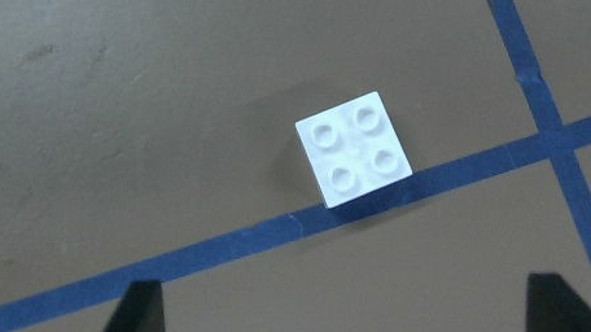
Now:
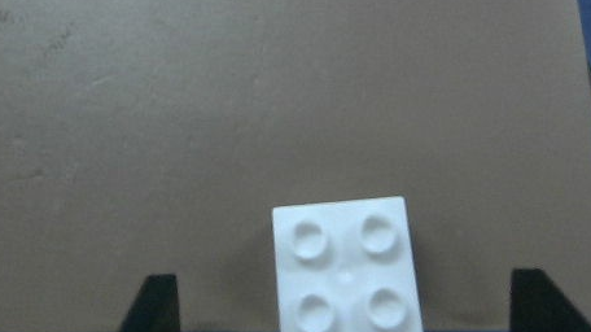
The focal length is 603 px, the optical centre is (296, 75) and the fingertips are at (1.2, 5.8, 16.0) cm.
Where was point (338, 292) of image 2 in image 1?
[353, 161]
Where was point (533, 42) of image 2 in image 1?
out of view
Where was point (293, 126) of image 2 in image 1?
[288, 66]
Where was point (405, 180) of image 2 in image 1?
[373, 81]
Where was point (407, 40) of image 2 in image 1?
out of view
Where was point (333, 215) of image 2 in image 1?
[335, 115]
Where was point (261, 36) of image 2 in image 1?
[245, 11]
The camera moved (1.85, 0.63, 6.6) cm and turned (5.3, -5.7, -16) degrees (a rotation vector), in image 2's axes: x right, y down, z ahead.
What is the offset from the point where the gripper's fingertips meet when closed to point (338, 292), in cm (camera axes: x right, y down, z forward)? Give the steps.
In image 1: (353, 161)
Lens distortion: small
Without the rotation = (353, 161) rotated by (-5.3, 5.7, 16) degrees = (380, 241)
Disparity in y = 241 − 292 = -51 px
Pixels from centre = 241 − 75 = 166 px
Depth = (focal length × move down − pixels from centre × move ahead) / disparity = (603 × 0.63 − 166 × 6.6) / (-51) = (379.89 − 1095.6) / (-51) = -715.71 / (-51) = 14.0 cm
Right of the camera = (x − centre x) × depth / focal length = (338 − 296) × 14.0 / 603 = 1.0 cm
Down from the camera = (y − centre y) × depth / focal length = (292 − 75) × 14.0 / 603 = 5.0 cm
From the fingertips = (right, down, depth) − fingertips = (1.0, 5.0, 14.0) − (1.2, 5.8, 16.0) = (-0.2, -0.8, -2.0) cm
Between the fingers? yes
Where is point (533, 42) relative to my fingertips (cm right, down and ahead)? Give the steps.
In image 1: out of view, so can't triangulate
Depth by eye ≈ 17.5 cm
Right of the camera = (x − centre x) × depth / focal length = (533 − 296) × 17.5 / 603 = 6.9 cm
Down from the camera = (y − centre y) × depth / focal length = (42 − 75) × 17.5 / 603 = -1.0 cm
From the fingertips = (right, down, depth) − fingertips = (6.9, -1.0, 17.5) − (1.2, 5.8, 16.0) = (5.7, -6.8, 1.5) cm
Between the fingers? no
